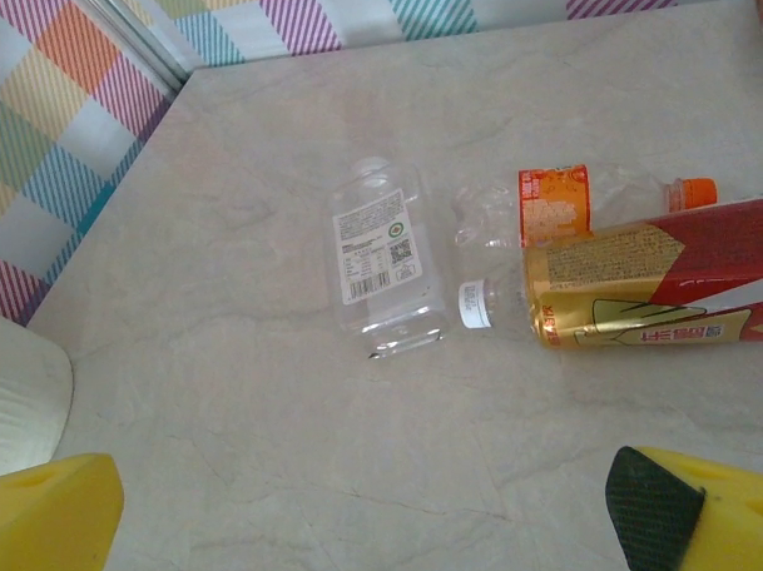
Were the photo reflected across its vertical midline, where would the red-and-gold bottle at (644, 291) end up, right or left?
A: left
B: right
A
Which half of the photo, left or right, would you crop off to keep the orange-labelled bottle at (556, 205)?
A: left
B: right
A
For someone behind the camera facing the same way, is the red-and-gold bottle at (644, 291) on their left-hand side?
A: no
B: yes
A
